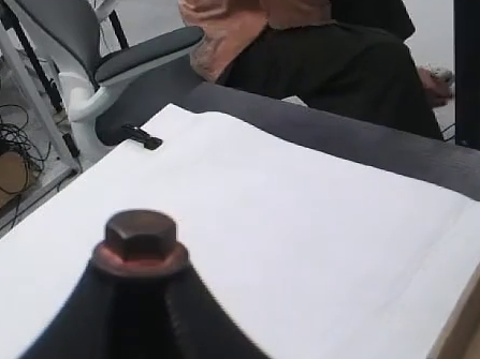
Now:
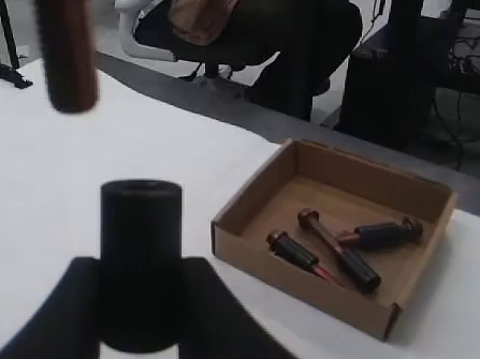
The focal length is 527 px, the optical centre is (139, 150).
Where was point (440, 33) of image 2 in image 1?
out of view
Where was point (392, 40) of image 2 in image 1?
out of view
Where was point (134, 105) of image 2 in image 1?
[281, 158]
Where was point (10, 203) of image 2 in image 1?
hidden
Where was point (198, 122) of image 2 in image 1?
[366, 176]
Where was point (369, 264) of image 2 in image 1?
out of view
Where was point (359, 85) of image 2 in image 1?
out of view
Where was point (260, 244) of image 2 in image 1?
out of view
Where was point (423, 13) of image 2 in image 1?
out of view
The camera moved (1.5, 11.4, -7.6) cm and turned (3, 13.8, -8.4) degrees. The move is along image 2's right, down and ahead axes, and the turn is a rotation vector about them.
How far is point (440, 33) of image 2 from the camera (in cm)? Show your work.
In image 1: out of view, so can't triangulate
Estimated depth ≈ 174.8 cm
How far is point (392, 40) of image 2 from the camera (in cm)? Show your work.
In image 1: out of view, so can't triangulate
Estimated depth ≈ 164.6 cm
